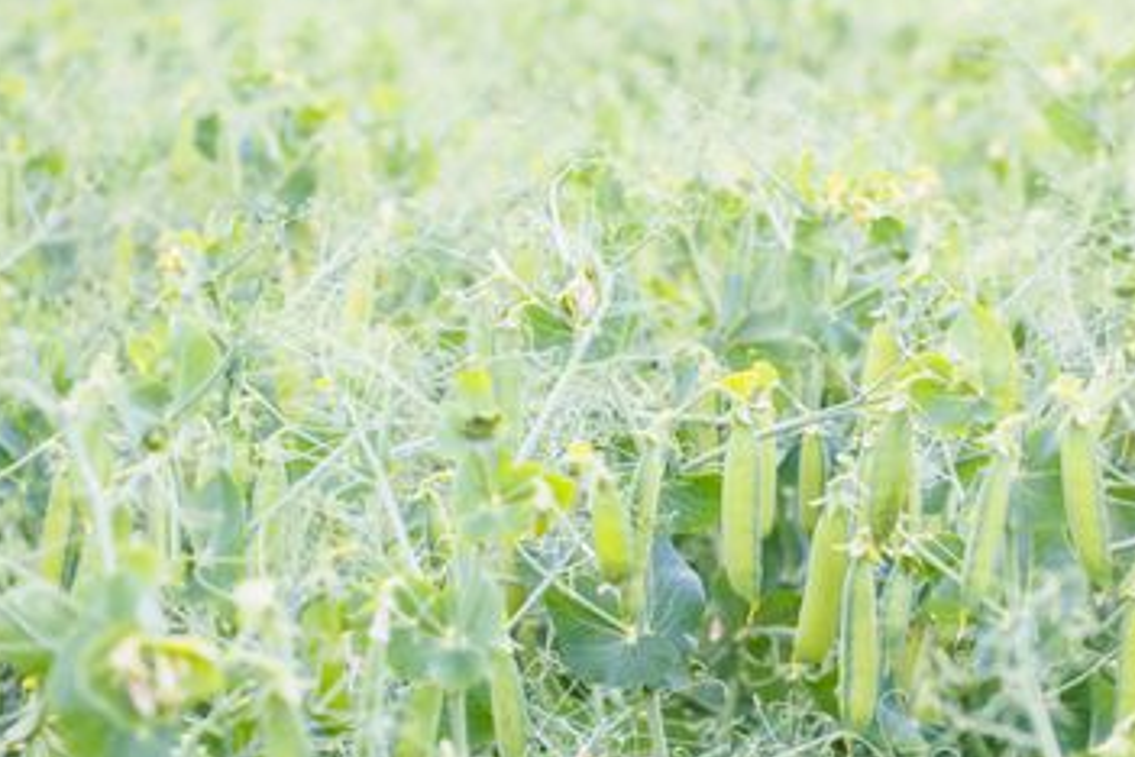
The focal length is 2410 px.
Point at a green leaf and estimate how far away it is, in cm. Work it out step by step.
Location: (635, 642)
Opposite edges: (564, 661), (703, 593)
Size in the image = sqrt((703 - 564)**2 + (661 - 593)**2) = 155 px
Real size ~ 5.6 cm
Depth = focal length * real size / size in the image = 2410 * 5.6 / 155 = 87.1 cm
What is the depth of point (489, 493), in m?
0.79
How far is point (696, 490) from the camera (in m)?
0.92
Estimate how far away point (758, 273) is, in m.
1.08
